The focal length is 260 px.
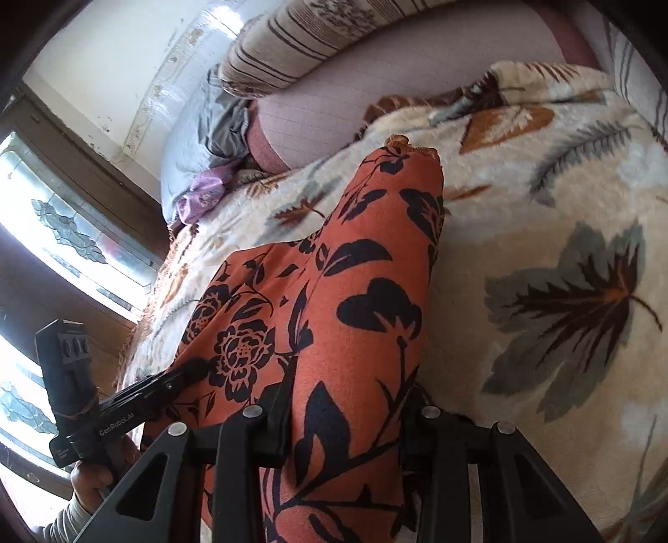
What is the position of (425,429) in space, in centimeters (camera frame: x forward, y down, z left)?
(7.2, 4.3, -2.8)

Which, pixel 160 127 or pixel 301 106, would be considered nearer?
pixel 301 106

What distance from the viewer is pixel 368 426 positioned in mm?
69

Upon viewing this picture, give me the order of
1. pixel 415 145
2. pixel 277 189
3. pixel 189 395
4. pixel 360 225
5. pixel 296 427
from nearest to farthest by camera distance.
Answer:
1. pixel 296 427
2. pixel 360 225
3. pixel 189 395
4. pixel 415 145
5. pixel 277 189

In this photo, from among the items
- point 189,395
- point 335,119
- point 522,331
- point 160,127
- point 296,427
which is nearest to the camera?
point 296,427

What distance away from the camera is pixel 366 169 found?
0.464ft

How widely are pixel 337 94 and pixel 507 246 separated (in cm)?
40.0

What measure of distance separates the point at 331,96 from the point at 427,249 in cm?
43.4

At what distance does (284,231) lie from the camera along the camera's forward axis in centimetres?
36.2

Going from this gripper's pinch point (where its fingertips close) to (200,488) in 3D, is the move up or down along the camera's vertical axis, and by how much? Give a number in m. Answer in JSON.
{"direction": "down", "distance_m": 0.024}

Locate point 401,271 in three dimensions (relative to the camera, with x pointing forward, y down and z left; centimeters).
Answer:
(9.2, -0.8, -2.3)

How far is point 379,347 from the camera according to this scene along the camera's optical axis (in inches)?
3.13

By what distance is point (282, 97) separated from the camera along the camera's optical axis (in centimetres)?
40.1

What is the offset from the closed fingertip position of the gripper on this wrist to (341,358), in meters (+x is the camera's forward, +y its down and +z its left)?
(-0.050, -0.017, 0.000)

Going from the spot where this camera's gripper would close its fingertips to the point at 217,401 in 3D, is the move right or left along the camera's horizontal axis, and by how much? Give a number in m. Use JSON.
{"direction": "left", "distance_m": 0.093}

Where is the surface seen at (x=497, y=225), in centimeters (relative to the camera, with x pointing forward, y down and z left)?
(17.5, -5.6, -12.9)

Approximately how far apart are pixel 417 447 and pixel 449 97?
0.412 meters

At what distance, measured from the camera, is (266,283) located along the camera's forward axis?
21.7 centimetres

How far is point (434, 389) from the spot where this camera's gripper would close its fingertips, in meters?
0.064

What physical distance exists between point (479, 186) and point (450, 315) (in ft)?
0.451

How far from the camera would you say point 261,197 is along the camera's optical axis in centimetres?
50.2

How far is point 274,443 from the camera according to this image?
0.222 feet

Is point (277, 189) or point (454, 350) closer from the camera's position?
point (454, 350)

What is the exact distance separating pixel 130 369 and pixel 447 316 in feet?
2.535

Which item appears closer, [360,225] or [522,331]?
[360,225]

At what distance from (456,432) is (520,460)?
0.024 meters

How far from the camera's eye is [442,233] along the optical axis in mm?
202
